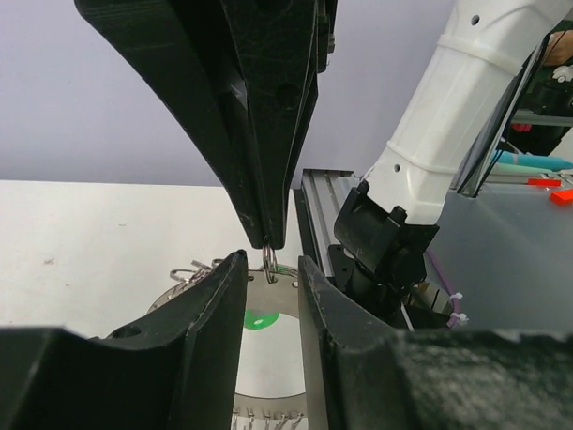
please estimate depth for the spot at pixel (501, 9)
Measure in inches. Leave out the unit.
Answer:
10.0
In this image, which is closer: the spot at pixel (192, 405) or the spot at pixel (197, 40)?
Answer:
spot at pixel (192, 405)
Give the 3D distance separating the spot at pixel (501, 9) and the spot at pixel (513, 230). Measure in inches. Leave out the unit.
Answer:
17.0
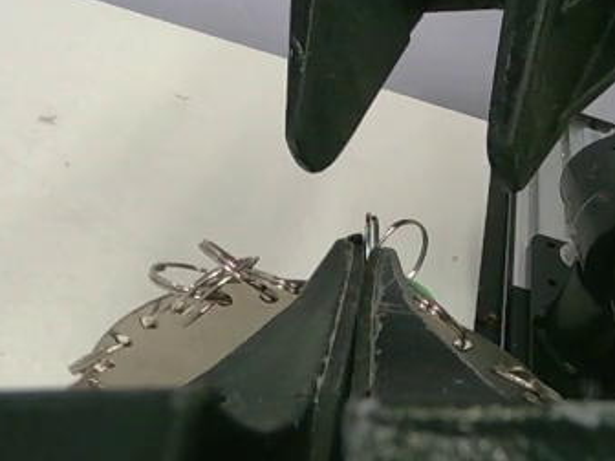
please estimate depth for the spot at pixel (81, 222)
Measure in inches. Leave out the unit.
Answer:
17.8
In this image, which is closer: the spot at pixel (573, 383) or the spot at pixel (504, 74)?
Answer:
spot at pixel (504, 74)
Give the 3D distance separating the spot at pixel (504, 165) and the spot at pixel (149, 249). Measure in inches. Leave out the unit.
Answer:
13.2
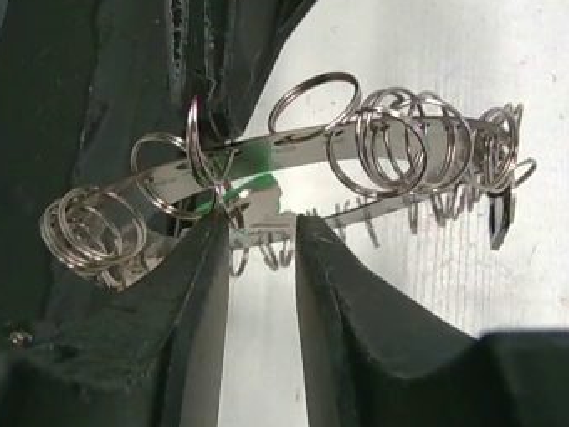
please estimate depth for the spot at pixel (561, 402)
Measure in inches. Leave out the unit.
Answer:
1.3
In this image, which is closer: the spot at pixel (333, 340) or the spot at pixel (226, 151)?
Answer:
spot at pixel (333, 340)
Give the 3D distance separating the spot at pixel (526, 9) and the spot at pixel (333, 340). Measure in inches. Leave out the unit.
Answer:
14.6
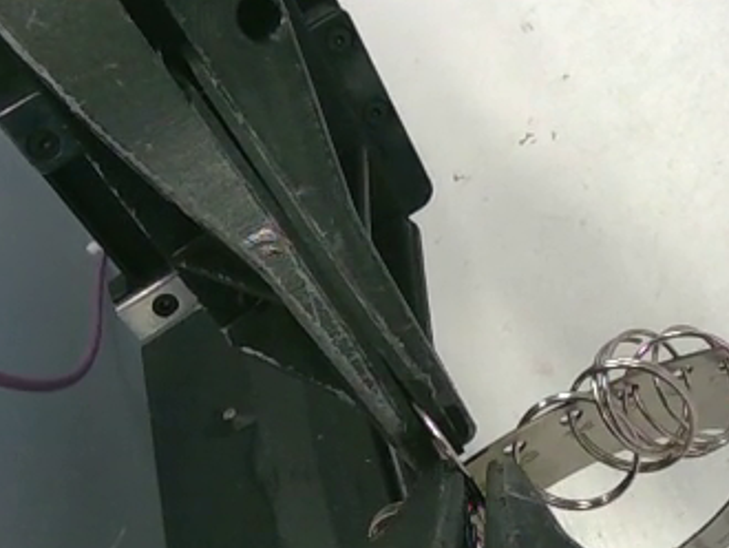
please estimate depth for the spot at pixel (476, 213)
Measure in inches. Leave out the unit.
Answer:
18.3
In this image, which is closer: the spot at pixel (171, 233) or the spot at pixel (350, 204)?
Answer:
spot at pixel (350, 204)
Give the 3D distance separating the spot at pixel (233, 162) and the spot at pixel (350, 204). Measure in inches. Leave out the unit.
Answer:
0.8
